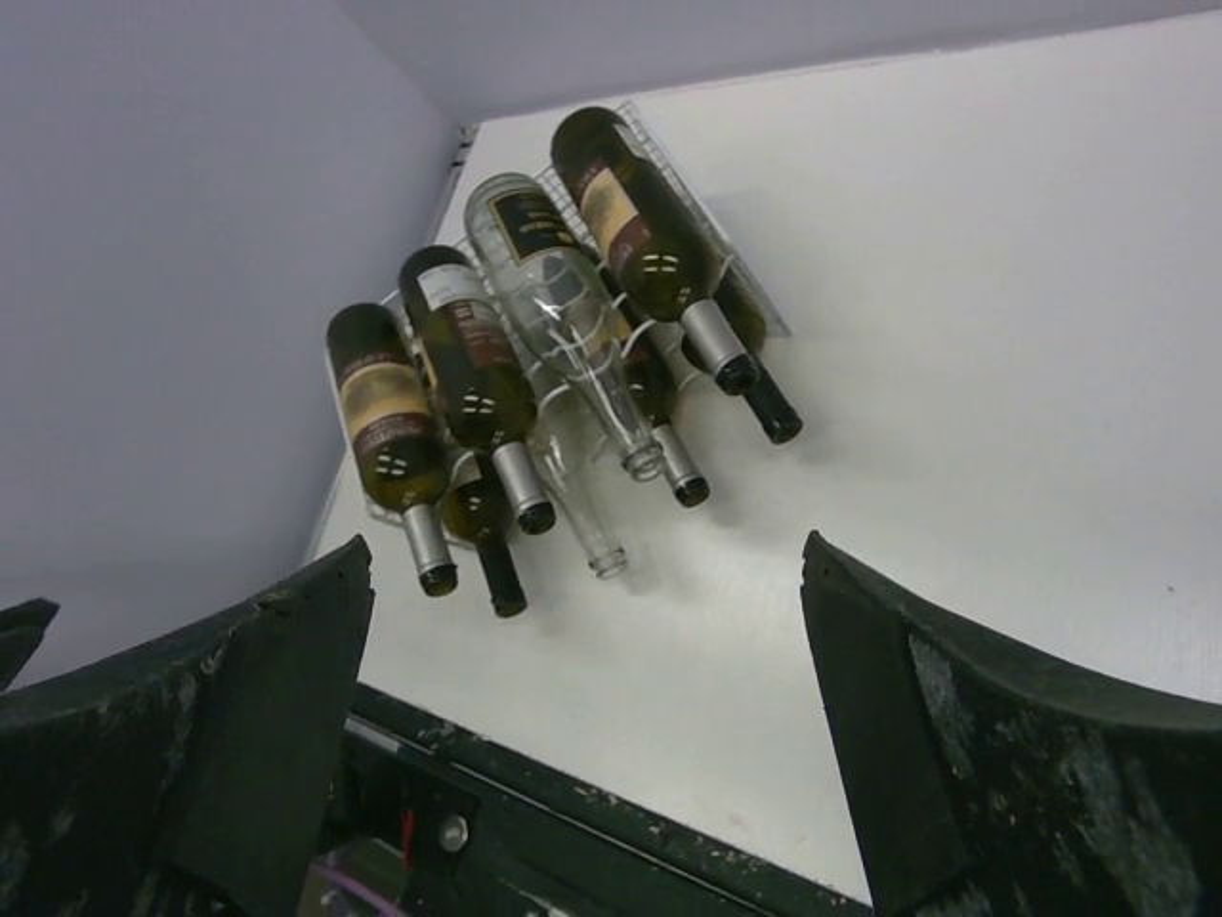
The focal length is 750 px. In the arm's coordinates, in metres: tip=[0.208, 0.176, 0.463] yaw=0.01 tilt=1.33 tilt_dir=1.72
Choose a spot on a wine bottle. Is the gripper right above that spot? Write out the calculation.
Wine bottle: at (663, 262)
Where the gripper would land: (923, 728)
Offset right in the image ~ -0.099 m
Offset up in the image ~ 0.305 m
Image right, in the arm's axes = (cos(yaw), sin(yaw)) = (cos(0.01), sin(0.01)) = (1.000, 0.010)
Image up, in the arm's axes = (-sin(yaw), cos(yaw)) = (-0.010, 1.000)
Move = offset right * image right + offset up * image up = -0.099 * (1.000, 0.010) + 0.305 * (-0.010, 1.000) = (-0.102, 0.304) m
New position = tip + move = (0.208, 0.176) + (-0.102, 0.304) = (0.106, 0.480) m
Length of the move = sqrt((-0.102)**2 + 0.304**2) = 0.321 m
Lined up (within 0.02 m)? 0.321 >= 0.02, so no
